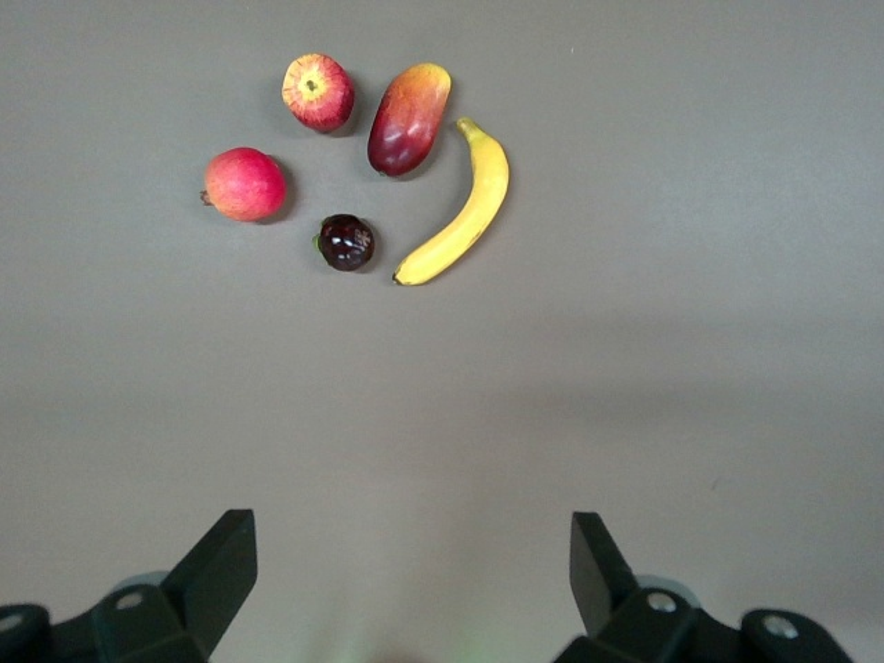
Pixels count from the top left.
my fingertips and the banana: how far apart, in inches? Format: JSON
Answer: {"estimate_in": 17.1}
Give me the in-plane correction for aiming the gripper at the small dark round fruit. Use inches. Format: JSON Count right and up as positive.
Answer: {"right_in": -3.8, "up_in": 5.0}
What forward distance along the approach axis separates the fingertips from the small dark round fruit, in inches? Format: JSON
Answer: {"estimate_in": 16.1}
